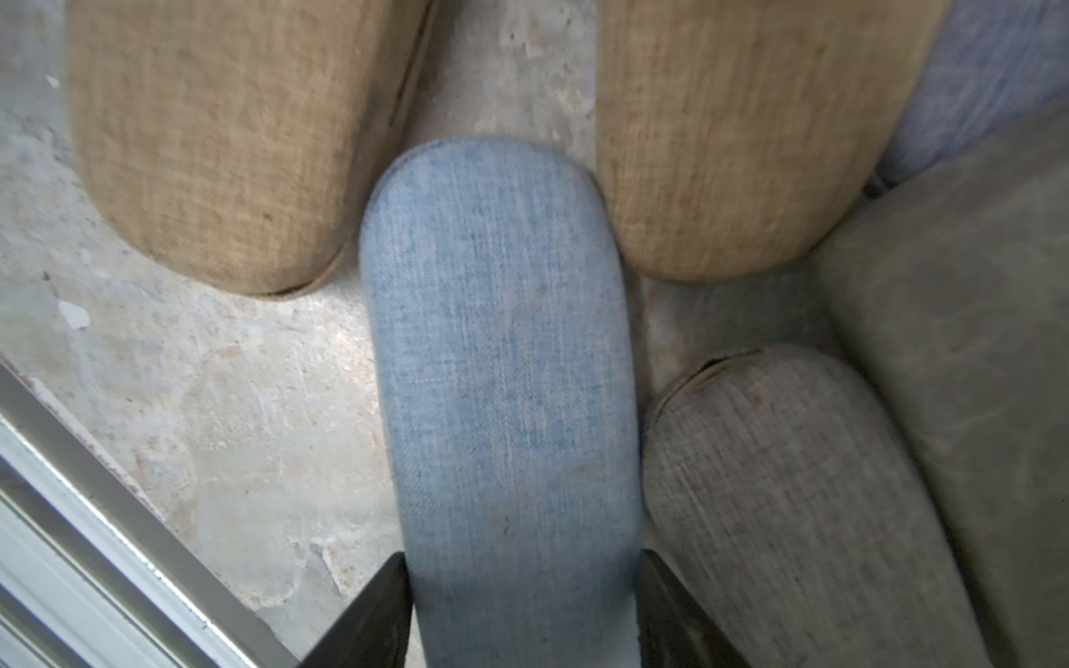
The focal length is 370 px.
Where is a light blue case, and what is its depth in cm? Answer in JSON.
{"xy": [498, 347], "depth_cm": 8.1}
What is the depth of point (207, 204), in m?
0.073
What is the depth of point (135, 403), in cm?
10.8
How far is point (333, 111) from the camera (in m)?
0.074
